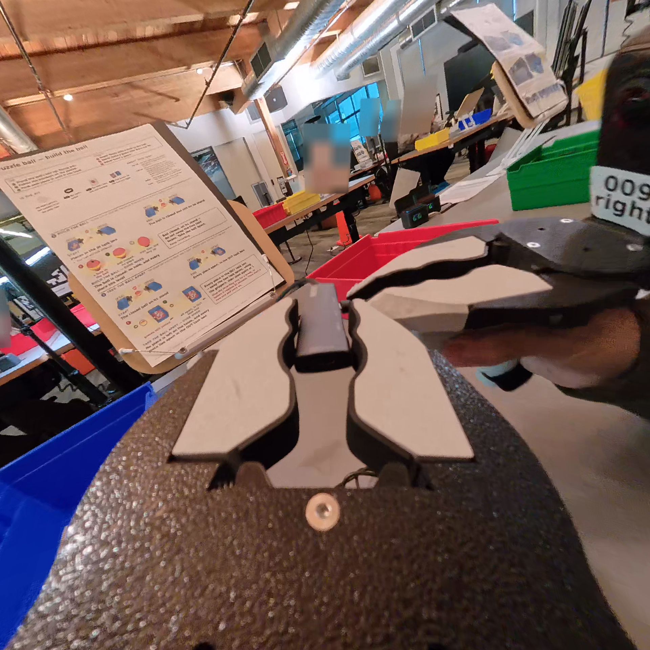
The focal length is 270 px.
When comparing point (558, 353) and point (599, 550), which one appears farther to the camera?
point (599, 550)

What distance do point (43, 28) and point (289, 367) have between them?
4946 millimetres

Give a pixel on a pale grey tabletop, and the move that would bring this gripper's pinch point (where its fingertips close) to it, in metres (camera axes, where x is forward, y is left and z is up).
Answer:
(574, 467), offset (0.080, -0.205, -0.127)

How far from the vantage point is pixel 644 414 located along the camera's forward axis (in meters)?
0.175

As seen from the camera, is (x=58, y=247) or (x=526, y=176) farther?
(x=526, y=176)

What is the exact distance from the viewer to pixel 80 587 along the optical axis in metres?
0.043

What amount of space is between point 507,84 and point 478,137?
8.934 ft

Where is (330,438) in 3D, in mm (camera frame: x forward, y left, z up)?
(336, -7, -139)

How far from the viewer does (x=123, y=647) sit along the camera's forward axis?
0.036 meters

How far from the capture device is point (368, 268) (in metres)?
0.660

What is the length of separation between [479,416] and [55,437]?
0.531 meters

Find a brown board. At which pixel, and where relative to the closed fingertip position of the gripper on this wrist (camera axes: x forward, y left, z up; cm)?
(287, 265), offset (44.3, 8.0, 11.6)

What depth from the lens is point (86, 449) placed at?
39.5cm

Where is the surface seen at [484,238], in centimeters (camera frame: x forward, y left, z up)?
(17.1, -10.0, 5.4)

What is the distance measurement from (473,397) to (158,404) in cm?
8.6

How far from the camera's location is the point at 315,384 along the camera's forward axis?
0.433 meters

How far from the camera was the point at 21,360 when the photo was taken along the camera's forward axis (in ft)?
4.548

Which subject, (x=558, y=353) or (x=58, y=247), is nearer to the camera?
(x=558, y=353)

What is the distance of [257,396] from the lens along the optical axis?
0.250 ft
